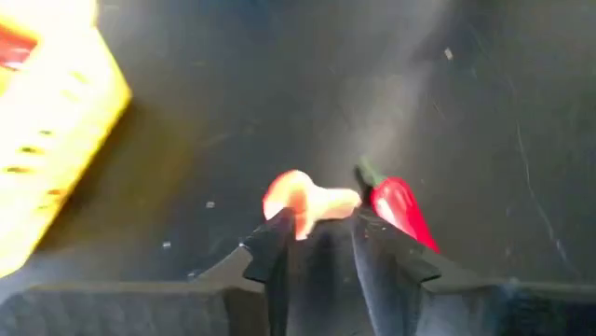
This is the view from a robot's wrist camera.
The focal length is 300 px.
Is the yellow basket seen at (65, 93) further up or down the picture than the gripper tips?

up

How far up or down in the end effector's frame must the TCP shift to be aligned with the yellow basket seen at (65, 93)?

4.5 cm up

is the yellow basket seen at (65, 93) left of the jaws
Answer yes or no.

yes

